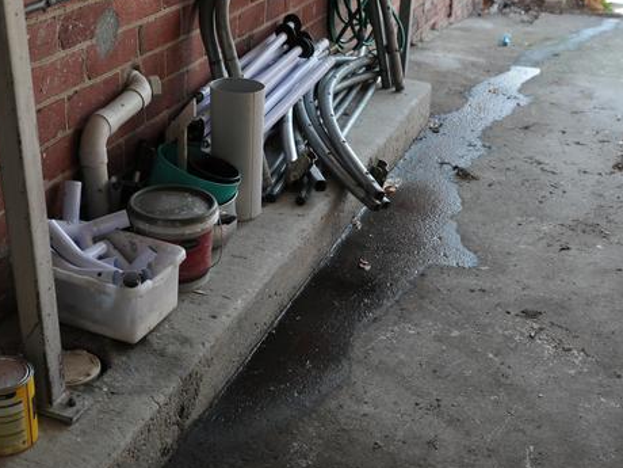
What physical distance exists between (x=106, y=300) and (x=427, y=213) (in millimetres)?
1733

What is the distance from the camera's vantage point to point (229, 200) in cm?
272

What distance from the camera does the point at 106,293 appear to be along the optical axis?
2173 millimetres

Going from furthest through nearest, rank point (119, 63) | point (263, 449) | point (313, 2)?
point (313, 2)
point (119, 63)
point (263, 449)

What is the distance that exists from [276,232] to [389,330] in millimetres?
503

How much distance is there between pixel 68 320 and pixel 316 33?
100 inches

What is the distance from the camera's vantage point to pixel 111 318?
2.20 meters

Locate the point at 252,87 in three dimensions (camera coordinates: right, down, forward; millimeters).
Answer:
(-199, -495, 2863)

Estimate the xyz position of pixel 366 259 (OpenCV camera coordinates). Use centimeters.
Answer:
(21, 10, 319)

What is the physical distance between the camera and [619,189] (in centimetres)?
382

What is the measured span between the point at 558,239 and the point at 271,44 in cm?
143

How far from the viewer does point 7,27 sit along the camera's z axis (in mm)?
1509

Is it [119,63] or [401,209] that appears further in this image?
[401,209]

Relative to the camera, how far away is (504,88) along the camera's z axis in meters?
5.20

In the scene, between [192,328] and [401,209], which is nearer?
[192,328]

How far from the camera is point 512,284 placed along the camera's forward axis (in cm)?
304

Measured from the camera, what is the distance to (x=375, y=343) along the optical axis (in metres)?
2.67

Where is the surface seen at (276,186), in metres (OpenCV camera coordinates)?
(-0.13, -0.18, 3.15)

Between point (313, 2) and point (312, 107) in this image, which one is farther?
point (313, 2)

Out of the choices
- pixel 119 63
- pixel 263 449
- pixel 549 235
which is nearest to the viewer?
pixel 263 449

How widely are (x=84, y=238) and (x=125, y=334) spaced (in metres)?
0.36

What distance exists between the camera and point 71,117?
2470 mm

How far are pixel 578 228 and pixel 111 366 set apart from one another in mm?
2089
